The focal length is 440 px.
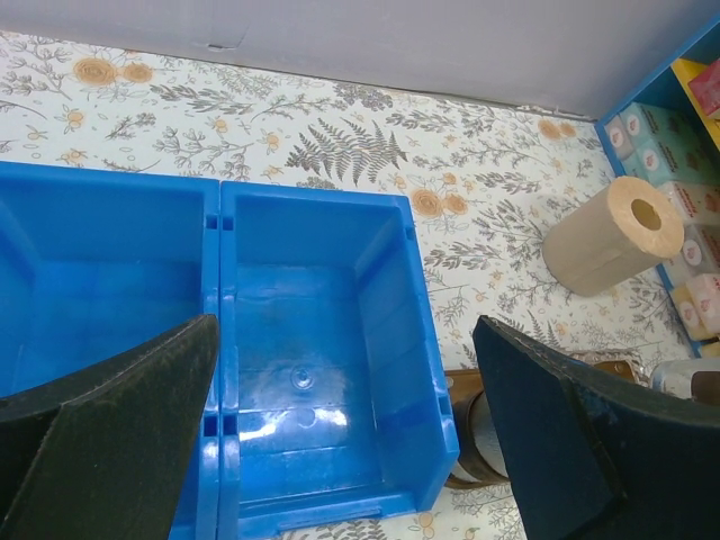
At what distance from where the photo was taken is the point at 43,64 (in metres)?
0.445

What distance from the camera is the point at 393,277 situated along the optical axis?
0.367 m

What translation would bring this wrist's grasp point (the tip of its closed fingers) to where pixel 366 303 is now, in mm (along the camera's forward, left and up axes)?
(269, -16, -10)

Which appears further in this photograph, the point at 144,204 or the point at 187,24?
the point at 187,24

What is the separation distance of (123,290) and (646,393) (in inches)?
14.99

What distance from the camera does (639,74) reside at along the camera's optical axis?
66.3cm

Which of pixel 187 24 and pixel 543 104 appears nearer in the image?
pixel 187 24

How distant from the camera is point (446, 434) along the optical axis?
0.290 meters

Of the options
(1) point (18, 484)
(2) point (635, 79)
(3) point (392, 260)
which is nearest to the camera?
(1) point (18, 484)

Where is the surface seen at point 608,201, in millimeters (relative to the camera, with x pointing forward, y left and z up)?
(466, -274, 77)

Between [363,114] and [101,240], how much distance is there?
0.349m

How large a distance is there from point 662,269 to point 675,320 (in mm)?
71

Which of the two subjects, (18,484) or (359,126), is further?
(359,126)

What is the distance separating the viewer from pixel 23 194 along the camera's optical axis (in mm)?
289

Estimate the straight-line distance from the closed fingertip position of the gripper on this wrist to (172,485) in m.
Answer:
0.068

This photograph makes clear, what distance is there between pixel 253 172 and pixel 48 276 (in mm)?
212

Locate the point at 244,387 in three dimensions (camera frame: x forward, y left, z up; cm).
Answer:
(37.0, 8.9, -9.5)

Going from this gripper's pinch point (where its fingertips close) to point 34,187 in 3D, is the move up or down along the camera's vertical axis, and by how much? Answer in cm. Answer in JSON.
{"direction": "up", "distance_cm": 7.5}

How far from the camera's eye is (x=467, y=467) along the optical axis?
327mm

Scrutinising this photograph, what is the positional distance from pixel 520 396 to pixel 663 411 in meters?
0.043

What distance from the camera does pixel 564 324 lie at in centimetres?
51.4

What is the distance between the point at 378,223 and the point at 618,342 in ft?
1.176

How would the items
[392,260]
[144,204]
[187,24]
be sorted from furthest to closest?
[187,24] → [392,260] → [144,204]

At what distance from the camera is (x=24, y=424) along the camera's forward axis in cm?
6.2

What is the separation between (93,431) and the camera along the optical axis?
78 millimetres

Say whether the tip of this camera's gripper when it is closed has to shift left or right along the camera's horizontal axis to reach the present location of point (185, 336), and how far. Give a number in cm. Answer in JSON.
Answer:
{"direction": "left", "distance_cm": 4.4}

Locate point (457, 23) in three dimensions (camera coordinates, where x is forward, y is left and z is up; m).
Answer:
(0.553, -0.134, 0.317)
